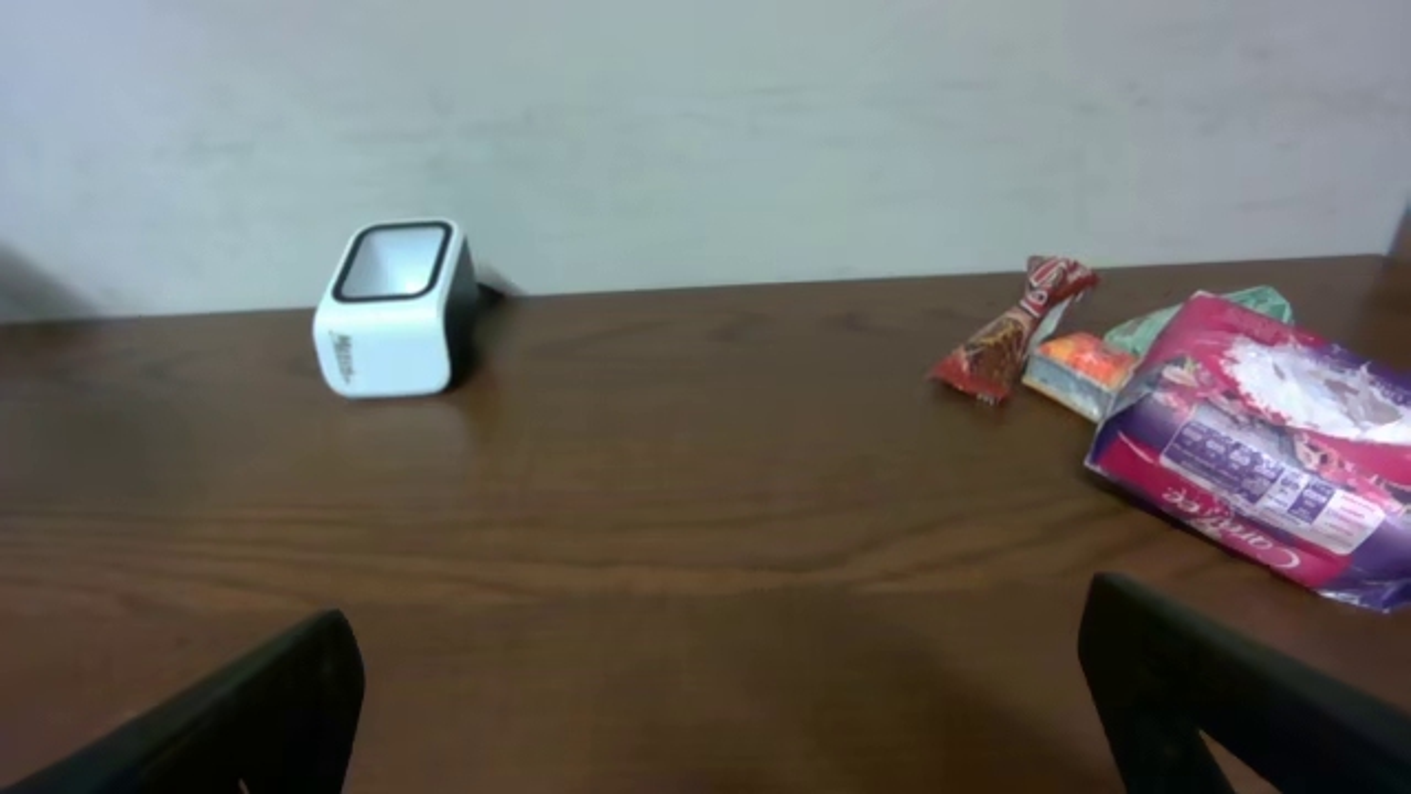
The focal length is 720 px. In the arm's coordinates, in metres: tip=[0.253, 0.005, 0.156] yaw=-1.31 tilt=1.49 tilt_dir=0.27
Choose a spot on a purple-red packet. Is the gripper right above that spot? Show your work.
Purple-red packet: pixel (1257, 428)
Where the gripper would land: below the picture
Gap right in the picture ≈ 0.230 m
Gap up in the picture ≈ 0.189 m
Picture right, in the arm's axes = (cos(yaw), sin(yaw)) = (cos(-1.31), sin(-1.31)) = (0.258, -0.966)
Picture up, in the arm's axes = (-sin(yaw), cos(yaw)) = (0.966, 0.258)
Move = gap right × picture right + gap up × picture up = 0.230 × (0.258, -0.966) + 0.189 × (0.966, 0.258) = (0.242, -0.173) m
Target = tip + move = (0.253, 0.005) + (0.242, -0.173) = (0.495, -0.168) m
Distance to move = √(0.242² + (-0.173)²) = 0.297 m
Lined up (within 0.02 m)? 0.297 ≥ 0.02, so no
